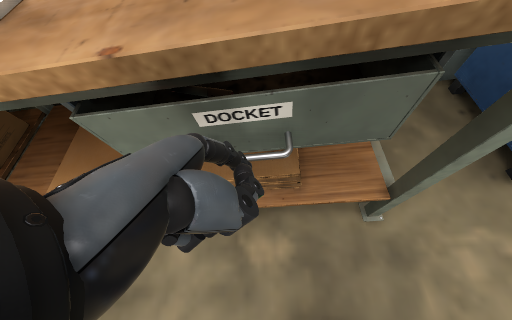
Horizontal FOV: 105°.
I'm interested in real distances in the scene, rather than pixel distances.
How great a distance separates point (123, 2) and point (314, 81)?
29.8 cm

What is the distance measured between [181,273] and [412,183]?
889 mm

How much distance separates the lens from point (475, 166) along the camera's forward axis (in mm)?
873

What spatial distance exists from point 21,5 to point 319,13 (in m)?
0.36

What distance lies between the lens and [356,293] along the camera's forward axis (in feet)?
2.36

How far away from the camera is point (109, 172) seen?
0.07m

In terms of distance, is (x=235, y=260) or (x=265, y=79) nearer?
(x=265, y=79)

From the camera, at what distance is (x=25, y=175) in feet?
2.93

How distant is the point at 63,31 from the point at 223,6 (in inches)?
6.42

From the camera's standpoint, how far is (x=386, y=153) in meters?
0.96

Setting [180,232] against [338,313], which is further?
[338,313]

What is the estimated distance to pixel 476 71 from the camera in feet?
3.00

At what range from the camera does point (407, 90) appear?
0.710 ft

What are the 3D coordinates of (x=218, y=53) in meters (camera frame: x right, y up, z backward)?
(-0.031, 0.088, -0.163)

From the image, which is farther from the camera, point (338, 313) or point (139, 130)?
point (338, 313)

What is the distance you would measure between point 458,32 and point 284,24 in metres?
0.14

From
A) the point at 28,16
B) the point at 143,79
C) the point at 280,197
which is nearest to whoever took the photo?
the point at 143,79

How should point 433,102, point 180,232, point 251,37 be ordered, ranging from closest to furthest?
point 180,232 < point 251,37 < point 433,102

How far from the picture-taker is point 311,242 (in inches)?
32.24

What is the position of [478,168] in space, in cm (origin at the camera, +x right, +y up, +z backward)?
(97.2, -3.7, -86.7)

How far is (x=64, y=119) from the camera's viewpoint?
1.04 meters

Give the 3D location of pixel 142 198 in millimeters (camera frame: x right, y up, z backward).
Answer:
(-37, -13, -65)

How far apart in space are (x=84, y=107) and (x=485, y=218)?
126.8 centimetres
